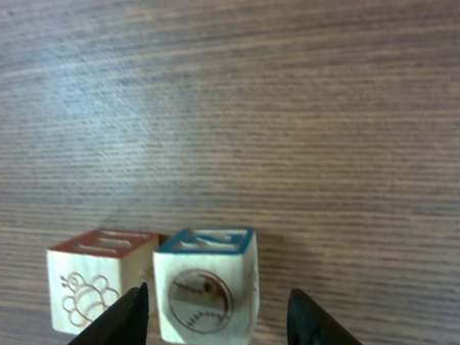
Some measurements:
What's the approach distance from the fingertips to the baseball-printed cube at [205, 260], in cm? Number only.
0.9
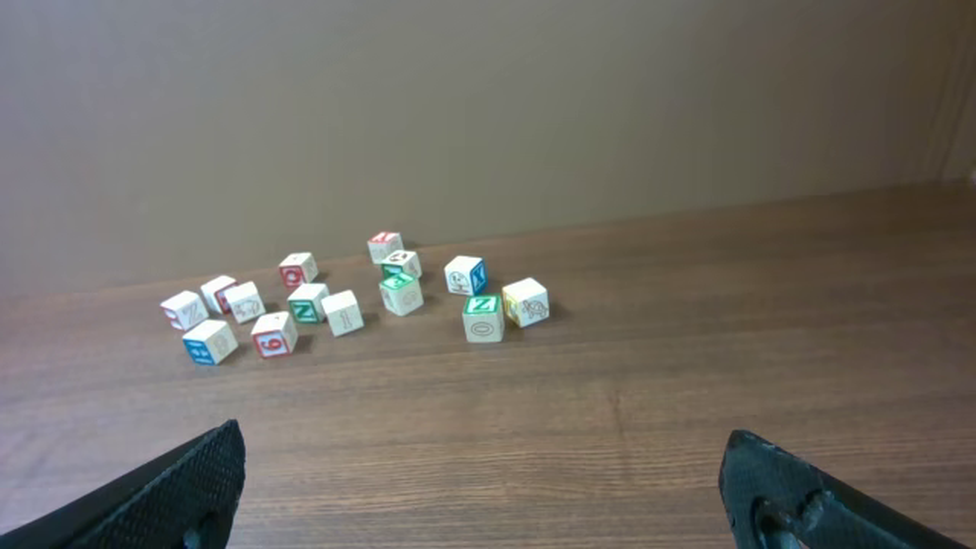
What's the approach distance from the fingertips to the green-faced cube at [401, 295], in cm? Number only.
36.7
